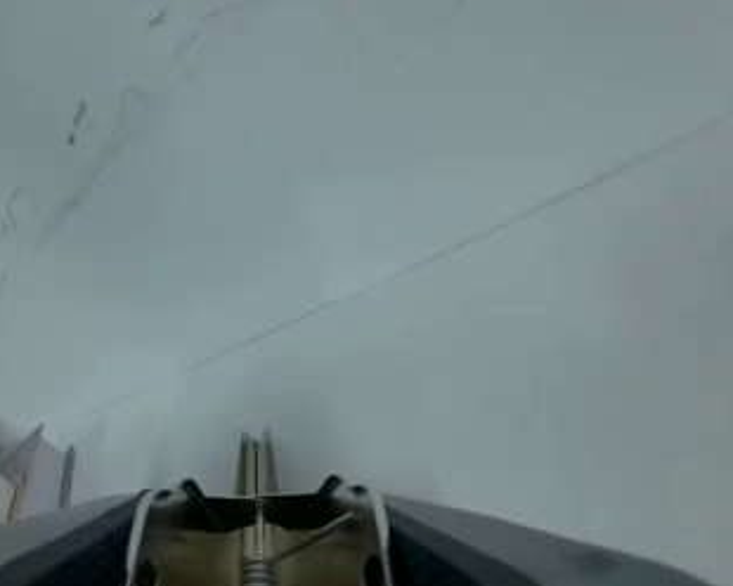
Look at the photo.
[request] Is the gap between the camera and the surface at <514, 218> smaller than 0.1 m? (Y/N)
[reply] N.
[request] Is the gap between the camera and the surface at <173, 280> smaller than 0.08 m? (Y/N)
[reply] N.
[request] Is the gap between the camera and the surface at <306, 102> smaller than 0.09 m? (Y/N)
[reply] N.
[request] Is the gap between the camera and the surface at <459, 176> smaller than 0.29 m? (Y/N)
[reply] Y.
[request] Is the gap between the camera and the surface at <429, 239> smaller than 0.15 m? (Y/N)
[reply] N.
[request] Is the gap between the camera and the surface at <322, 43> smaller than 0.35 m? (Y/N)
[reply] Y.
